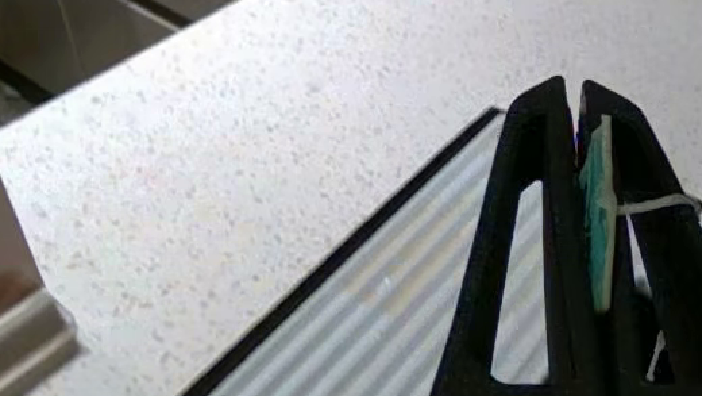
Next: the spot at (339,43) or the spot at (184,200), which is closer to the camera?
spot at (184,200)
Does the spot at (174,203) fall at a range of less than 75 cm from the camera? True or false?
true
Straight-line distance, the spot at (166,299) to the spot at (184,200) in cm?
5.6
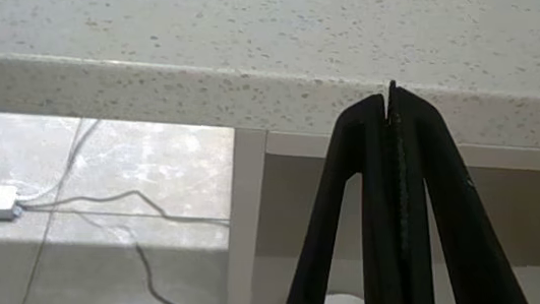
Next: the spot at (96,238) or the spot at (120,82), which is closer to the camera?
spot at (120,82)
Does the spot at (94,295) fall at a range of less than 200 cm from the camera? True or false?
true
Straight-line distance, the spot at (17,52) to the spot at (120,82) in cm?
5.1
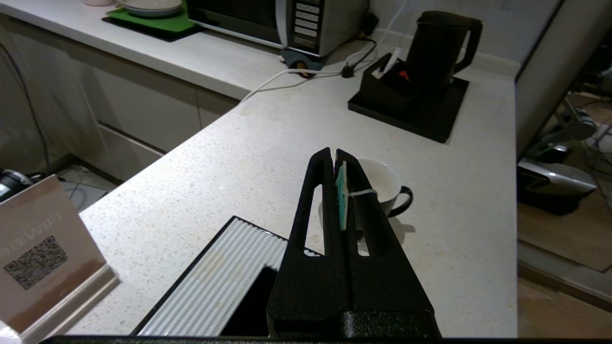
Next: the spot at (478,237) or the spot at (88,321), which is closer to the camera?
spot at (88,321)
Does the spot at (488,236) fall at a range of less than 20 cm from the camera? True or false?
false
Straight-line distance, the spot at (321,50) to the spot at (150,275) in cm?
72.0
